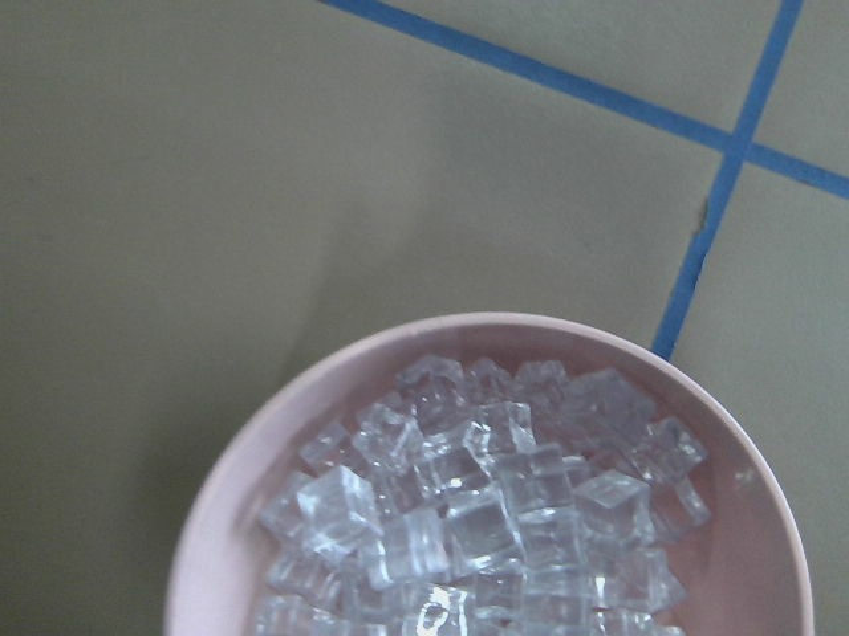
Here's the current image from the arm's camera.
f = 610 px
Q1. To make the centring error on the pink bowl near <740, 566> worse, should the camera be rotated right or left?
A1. left

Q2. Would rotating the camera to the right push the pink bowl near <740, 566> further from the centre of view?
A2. no

